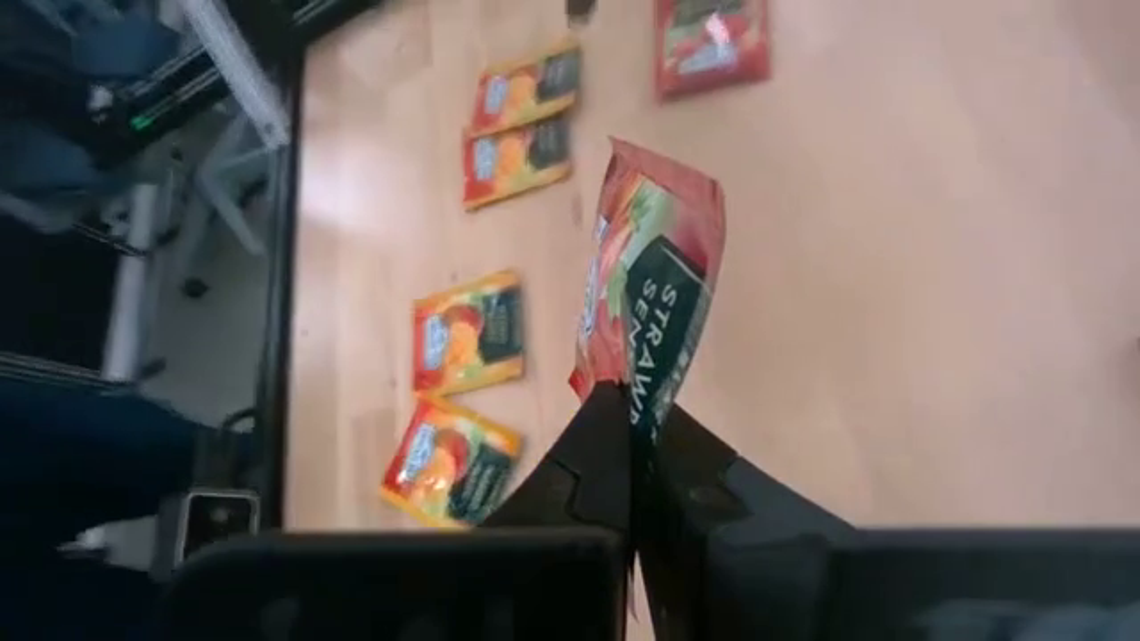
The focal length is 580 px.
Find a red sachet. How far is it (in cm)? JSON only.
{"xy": [715, 52], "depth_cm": 32.8}
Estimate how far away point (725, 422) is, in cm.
26.3
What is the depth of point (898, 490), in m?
0.226
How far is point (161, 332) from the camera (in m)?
1.993
